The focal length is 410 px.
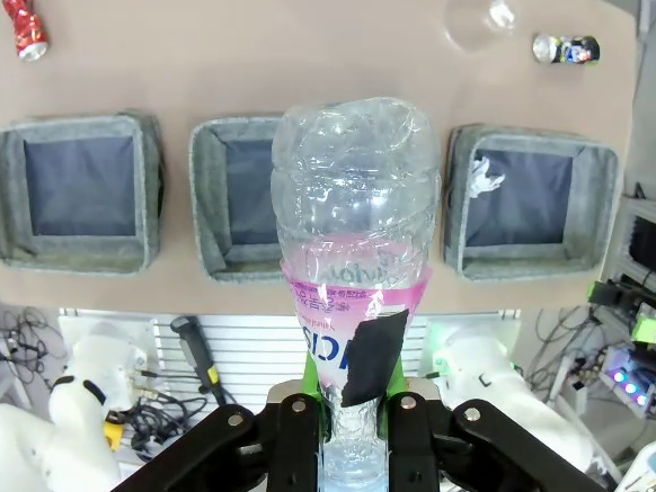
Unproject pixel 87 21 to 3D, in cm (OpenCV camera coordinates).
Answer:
(-36.1, -33.8, 47.2)

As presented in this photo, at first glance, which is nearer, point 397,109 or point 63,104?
point 397,109

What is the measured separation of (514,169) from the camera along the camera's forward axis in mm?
603

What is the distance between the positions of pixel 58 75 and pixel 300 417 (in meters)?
0.646

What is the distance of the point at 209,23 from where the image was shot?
1.639ft

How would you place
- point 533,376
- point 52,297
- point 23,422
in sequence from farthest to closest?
point 533,376, point 52,297, point 23,422

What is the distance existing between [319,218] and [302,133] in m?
0.022

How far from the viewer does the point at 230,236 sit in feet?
1.968

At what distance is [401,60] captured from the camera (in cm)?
54.3

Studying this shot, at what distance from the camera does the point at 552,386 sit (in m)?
2.028

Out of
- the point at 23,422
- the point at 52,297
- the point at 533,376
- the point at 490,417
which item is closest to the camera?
the point at 490,417

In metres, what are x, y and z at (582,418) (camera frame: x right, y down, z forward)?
(1.684, 1.136, 2.166)

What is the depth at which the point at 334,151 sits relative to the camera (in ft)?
0.322

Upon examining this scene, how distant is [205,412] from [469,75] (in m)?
0.879

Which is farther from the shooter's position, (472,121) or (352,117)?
(472,121)

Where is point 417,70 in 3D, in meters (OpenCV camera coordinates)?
(0.130, -0.257, 0.549)

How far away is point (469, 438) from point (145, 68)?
1.965ft

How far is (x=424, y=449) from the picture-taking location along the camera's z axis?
88 mm

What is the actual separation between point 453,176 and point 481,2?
281 millimetres

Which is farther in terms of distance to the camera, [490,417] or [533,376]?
[533,376]

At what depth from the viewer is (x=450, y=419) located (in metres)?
0.104

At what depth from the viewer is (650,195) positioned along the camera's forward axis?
5.495ft

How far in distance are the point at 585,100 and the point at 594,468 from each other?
1778mm
